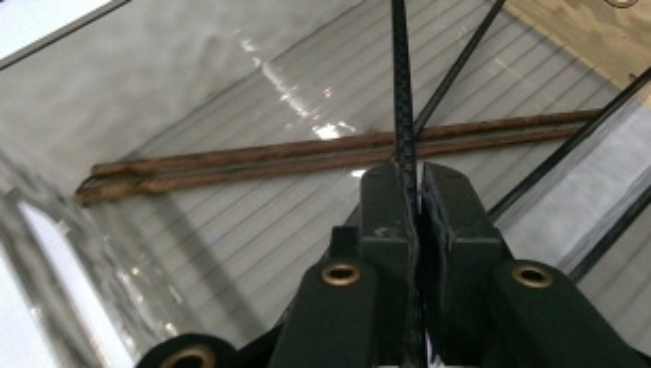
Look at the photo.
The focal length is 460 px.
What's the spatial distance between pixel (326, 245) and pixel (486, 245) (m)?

About 0.139 meters, straight-line.

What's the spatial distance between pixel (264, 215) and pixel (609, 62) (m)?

About 0.191 meters, straight-line.

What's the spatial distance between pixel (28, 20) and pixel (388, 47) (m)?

About 0.217 meters, straight-line.

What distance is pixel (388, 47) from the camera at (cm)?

Looks like 24.9 centimeters.

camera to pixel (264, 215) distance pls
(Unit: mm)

I'd estimate 216 millimeters.

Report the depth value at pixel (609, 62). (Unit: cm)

It's 22.5 centimeters away.

